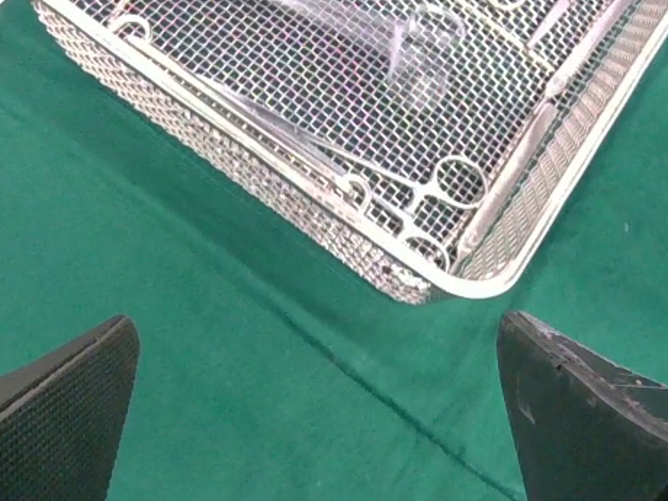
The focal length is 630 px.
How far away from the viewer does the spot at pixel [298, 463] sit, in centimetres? 28 cm
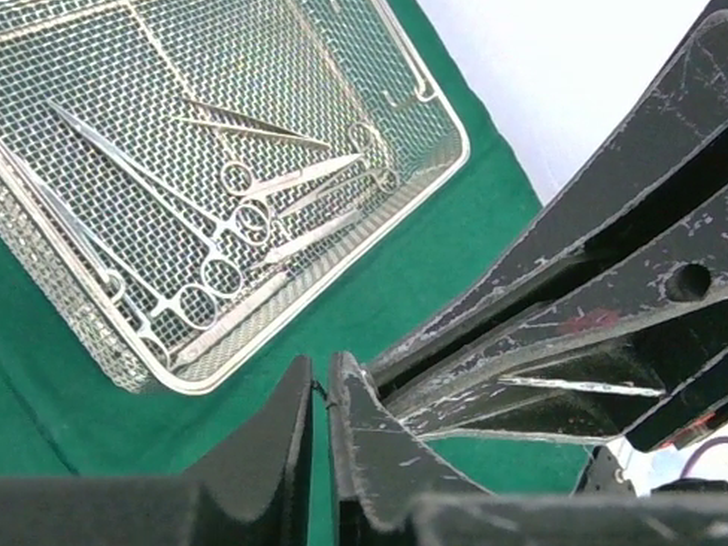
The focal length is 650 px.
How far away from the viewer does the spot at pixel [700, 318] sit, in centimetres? 16 cm
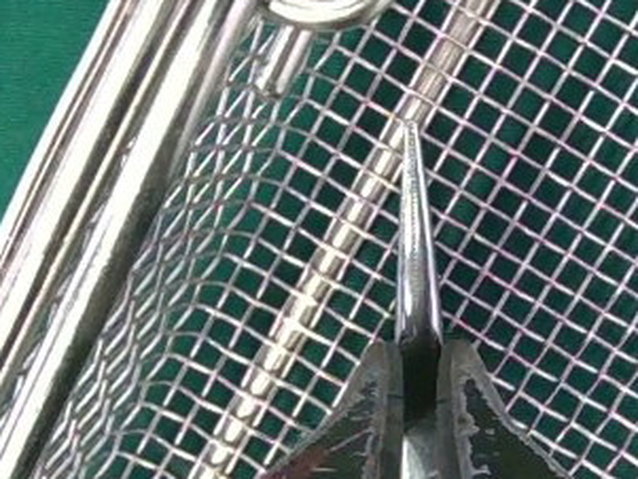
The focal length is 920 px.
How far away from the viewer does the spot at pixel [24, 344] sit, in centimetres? 9 cm
